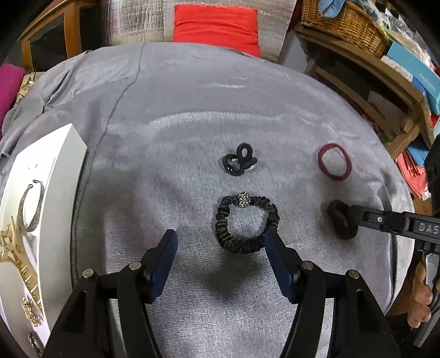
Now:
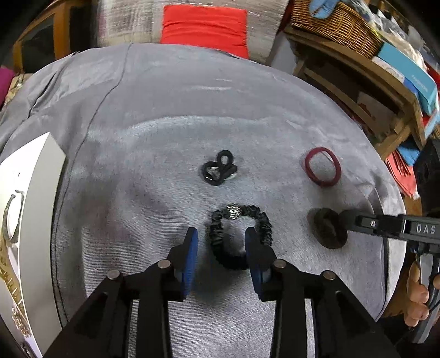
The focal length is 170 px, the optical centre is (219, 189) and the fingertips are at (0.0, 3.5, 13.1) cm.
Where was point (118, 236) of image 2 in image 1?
[142, 222]
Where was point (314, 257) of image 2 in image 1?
[327, 246]
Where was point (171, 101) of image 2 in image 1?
[189, 97]
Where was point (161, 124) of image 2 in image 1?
[181, 119]
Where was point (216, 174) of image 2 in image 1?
[237, 166]
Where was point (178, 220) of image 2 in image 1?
[201, 207]
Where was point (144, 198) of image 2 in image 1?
[167, 187]
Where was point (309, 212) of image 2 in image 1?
[322, 204]
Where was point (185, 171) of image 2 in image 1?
[207, 162]
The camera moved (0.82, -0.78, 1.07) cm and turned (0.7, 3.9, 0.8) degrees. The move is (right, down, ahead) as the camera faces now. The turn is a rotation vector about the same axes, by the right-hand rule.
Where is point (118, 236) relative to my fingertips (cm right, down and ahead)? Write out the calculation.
Match in image 1: (142, 222)
Lens distortion: too large to triangulate
Depth ≈ 11.6 cm
Right of the camera ≈ -8.3 cm
Down from the camera ≈ 3.9 cm
From the fingertips = (right, down, depth) − fingertips = (-8.3, 3.9, 11.6) − (0.0, 3.5, 13.1) = (-8.3, 0.4, -1.5) cm
Between the fingers? no
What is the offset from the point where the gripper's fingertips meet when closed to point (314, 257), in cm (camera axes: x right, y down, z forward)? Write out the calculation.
Match in image 1: (327, 246)
Lens distortion: too large to triangulate
Depth ≈ 13.4 cm
Right of the camera ≈ 9.1 cm
Down from the camera ≈ 6.4 cm
From the fingertips = (right, down, depth) − fingertips = (9.1, 6.4, 13.4) − (0.0, 3.5, 13.1) = (9.1, 2.9, 0.3) cm
Between the fingers? no
